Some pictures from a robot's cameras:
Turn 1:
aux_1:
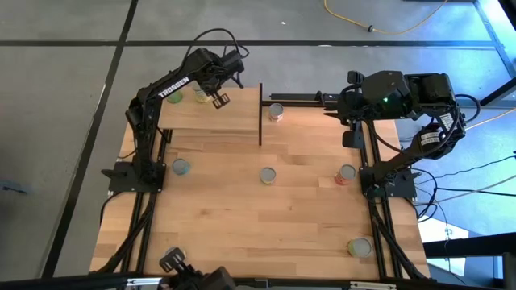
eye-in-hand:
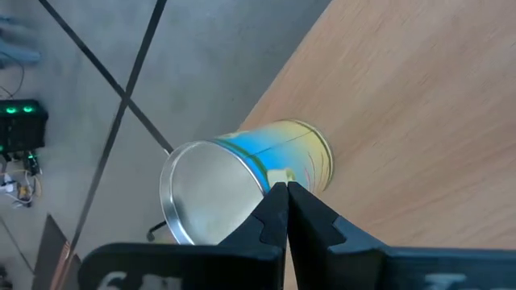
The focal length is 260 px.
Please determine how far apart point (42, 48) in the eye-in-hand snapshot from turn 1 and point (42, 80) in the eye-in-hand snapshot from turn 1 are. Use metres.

0.33 metres

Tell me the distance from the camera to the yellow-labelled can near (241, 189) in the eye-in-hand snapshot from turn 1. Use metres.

0.13 metres

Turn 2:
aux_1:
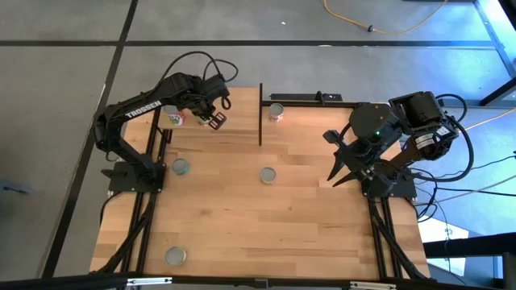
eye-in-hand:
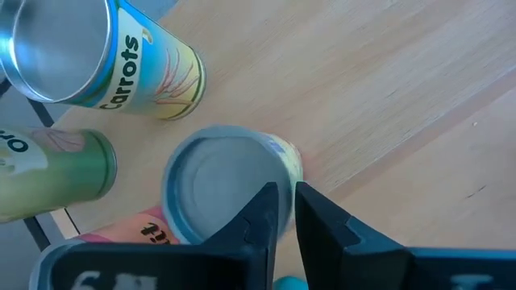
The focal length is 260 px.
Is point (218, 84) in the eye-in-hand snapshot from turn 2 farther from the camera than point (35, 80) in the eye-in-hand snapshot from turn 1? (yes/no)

no

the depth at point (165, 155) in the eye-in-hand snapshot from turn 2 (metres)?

0.22 metres

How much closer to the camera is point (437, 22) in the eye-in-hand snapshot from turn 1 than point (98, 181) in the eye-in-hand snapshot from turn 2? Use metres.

0.08 metres

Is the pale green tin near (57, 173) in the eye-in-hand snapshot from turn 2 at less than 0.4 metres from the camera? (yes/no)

yes

